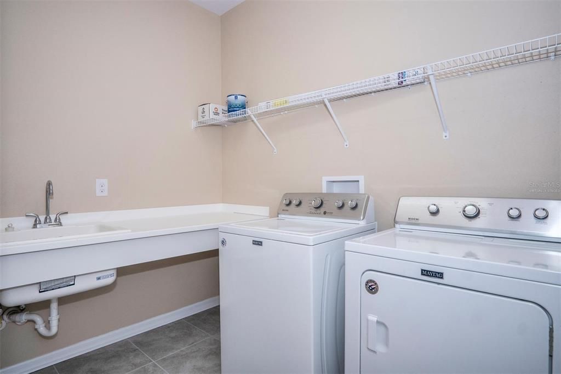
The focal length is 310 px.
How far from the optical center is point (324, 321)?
52.2 inches

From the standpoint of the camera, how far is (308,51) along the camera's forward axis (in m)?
2.14

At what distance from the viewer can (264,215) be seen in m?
2.41

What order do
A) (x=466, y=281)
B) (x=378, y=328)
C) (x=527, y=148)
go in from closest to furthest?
(x=466, y=281) < (x=378, y=328) < (x=527, y=148)

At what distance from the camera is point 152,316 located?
7.71 feet

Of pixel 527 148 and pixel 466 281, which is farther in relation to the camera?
pixel 527 148

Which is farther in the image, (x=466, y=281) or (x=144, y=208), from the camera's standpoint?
(x=144, y=208)

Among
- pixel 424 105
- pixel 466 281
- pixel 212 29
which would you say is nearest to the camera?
pixel 466 281

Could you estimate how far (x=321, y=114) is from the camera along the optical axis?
2057 millimetres

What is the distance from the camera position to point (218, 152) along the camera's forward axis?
2.78 m

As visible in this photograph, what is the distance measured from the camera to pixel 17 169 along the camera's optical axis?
1760 millimetres

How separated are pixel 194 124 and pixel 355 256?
6.23ft

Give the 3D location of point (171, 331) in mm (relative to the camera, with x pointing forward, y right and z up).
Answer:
(2305, -809, -1068)

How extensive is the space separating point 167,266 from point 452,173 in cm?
207

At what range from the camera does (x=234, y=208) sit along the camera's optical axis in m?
2.69

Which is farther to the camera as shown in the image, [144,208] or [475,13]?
[144,208]

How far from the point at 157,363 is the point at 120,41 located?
7.01 ft

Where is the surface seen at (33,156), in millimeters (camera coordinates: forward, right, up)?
(1812, -1440, 177)

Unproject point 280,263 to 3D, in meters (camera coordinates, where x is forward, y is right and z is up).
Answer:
(1.37, 0.00, -0.34)

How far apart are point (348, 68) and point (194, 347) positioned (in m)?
2.07

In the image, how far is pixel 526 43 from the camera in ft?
4.22

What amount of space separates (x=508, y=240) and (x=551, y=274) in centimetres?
41

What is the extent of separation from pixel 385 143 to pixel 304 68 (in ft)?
2.70
